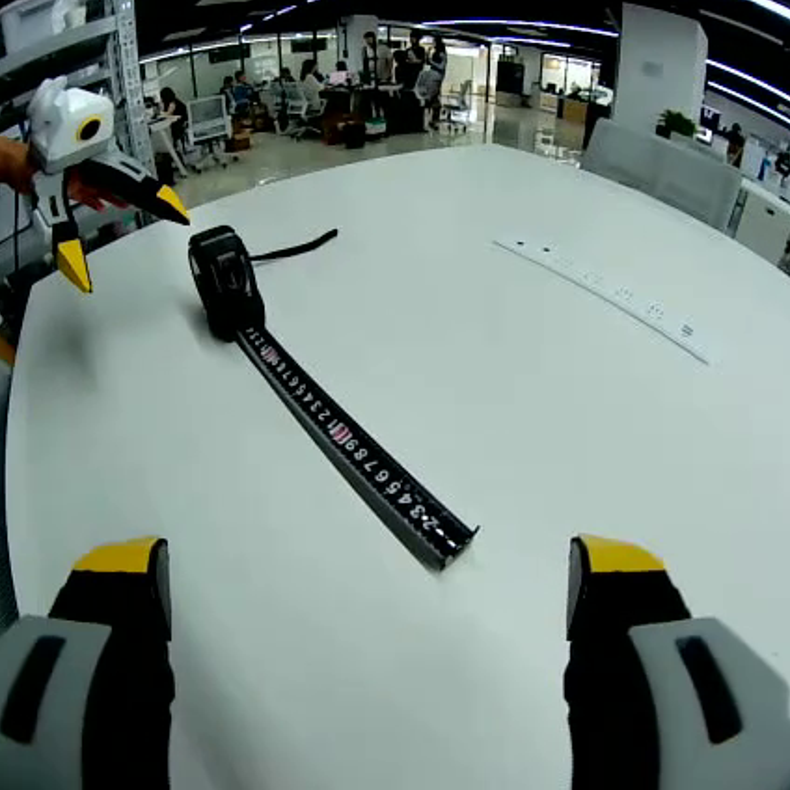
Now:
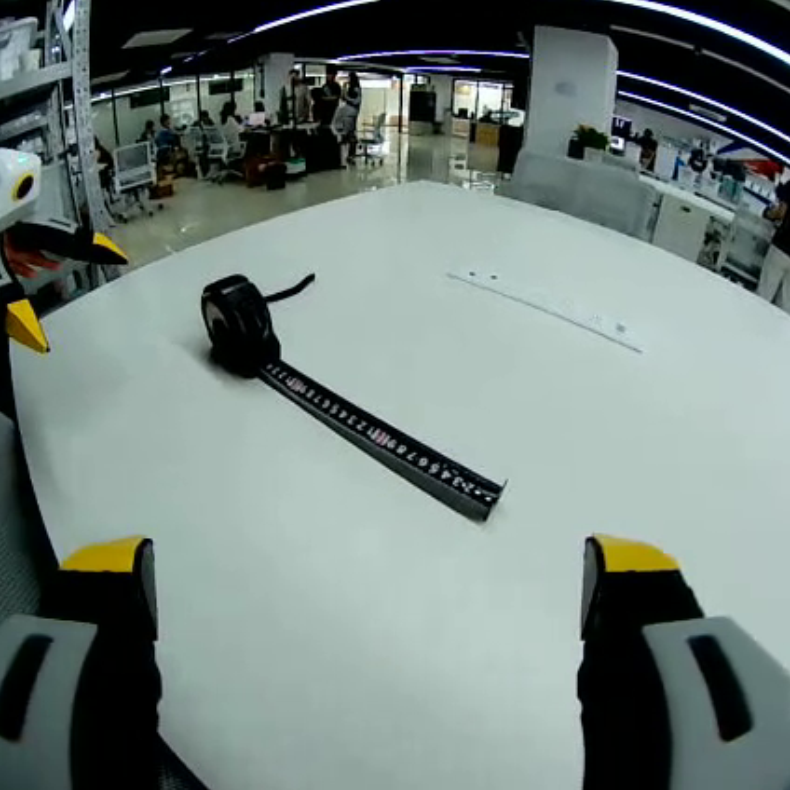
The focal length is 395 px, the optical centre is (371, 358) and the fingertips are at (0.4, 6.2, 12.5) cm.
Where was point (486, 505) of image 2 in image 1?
[446, 552]
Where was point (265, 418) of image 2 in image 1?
[228, 390]
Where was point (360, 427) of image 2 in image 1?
[322, 417]
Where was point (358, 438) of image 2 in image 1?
[315, 431]
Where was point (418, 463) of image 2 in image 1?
[375, 476]
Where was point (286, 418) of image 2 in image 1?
[250, 392]
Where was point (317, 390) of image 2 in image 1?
[288, 364]
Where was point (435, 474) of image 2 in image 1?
[391, 496]
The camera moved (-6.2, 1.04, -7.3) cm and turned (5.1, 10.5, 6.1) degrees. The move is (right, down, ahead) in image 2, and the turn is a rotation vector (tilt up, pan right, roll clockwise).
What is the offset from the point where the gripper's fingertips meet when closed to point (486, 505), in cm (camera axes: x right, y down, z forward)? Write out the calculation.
Same point in image 1: (446, 552)
Lens distortion: large, but it mostly cancels out here
With the camera's turn undone = (446, 552) rotated by (-5.1, -10.5, -6.1) degrees = (397, 587)
Disparity in x = 397 − 486 = -89 px
Pixels from centre = 397 − 371 = 26 px
Depth = (focal length × move right − pixels from centre × move ahead) / disparity = (395 × (-6.2) − 26 × (-7.3)) / (-89) = (-2449 − (-189.8)) / (-89) = -2259.2 / (-89) = 25.4 cm
Right of the camera ≈ 8.0 cm
Down from the camera ≈ 10.3 cm
Offset = (right, down, depth) − fingertips = (8.0, 10.3, 25.4) − (0.4, 6.2, 12.5) = (7.6, 4.1, 12.9) cm
Between the fingers? no
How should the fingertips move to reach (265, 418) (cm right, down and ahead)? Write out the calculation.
Same point in image 1: (228, 390)
Lens distortion: small
With the camera's turn undone = (228, 390) rotated by (-5.1, -10.5, -6.1) degrees = (143, 451)
Disparity in x = 143 − 265 = -122 px
Pixels from centre = 143 − 371 = -228 px
Depth = (focal length × move right − pixels from centre × move ahead) / disparity = (395 × (-6.2) − (-228) × (-7.3)) / (-122) = (-2449 − 1664.4) / (-122) = -4113.4 / (-122) = 33.7 cm
Right of the camera ≈ -9.4 cm
Down from the camera ≈ 5.3 cm
Offset = (right, down, depth) − fingertips = (-9.4, 5.3, 33.7) − (0.4, 6.2, 12.5) = (-9.8, -0.9, 21.2) cm
Between the fingers? no
